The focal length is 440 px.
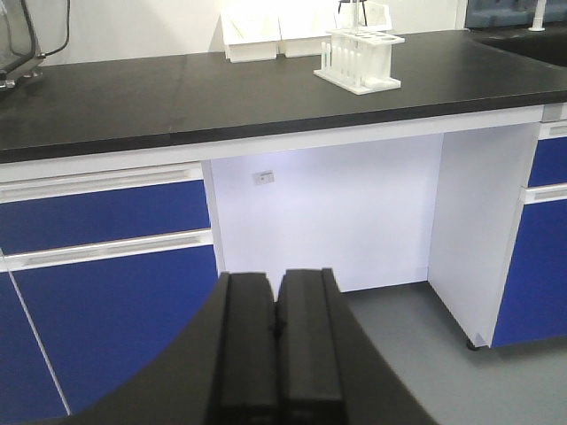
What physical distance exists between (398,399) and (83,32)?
4.871 ft

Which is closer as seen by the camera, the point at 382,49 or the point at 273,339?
the point at 273,339

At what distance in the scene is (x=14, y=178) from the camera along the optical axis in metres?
0.76

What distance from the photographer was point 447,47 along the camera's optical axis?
1.21m

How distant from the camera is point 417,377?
1.16 m

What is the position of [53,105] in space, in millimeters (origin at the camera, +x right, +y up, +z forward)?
(-472, 188, 941)

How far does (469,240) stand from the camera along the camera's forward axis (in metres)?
1.17

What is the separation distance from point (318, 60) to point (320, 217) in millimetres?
450

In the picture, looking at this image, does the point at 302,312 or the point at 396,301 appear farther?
the point at 396,301

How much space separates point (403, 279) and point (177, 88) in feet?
3.15

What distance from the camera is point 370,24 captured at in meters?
1.33

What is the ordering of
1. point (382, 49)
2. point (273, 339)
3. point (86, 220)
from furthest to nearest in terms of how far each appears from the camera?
1. point (382, 49)
2. point (86, 220)
3. point (273, 339)

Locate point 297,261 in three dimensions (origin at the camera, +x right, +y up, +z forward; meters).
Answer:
(0.073, -0.215, 1.374)

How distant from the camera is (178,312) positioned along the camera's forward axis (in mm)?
941

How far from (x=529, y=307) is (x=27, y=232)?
1.14 m

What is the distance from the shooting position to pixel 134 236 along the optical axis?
2.785 ft

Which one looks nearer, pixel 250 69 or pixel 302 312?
pixel 302 312

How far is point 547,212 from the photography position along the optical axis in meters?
0.95

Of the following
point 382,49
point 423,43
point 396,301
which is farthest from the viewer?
point 396,301

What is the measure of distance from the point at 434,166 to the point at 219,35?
777mm

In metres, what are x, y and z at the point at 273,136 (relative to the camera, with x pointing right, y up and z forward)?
(-0.001, 0.101, 0.776)

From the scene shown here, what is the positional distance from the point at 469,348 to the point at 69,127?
1157 millimetres

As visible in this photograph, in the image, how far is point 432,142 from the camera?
1.25 meters
